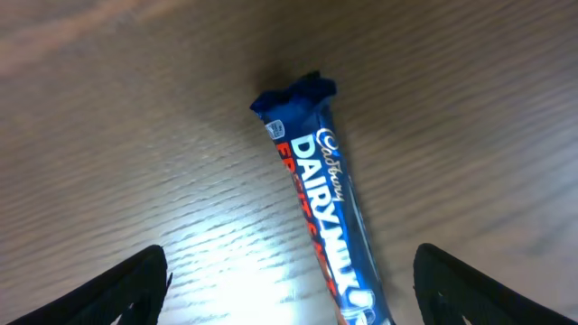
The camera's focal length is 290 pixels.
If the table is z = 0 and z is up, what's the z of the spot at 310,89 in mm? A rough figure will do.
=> about 19mm
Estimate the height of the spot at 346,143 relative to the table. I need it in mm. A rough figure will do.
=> about 0mm
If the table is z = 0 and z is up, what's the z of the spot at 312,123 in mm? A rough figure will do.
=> about 21mm
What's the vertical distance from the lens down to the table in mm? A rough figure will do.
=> about 145mm
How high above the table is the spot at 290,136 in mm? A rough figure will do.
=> about 22mm
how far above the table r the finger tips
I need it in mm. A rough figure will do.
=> about 59mm
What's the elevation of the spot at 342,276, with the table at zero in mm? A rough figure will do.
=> about 26mm
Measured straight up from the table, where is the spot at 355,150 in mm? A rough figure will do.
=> about 0mm
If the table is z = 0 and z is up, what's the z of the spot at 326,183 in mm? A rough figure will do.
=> about 23mm
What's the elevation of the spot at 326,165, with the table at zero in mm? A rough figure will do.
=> about 22mm
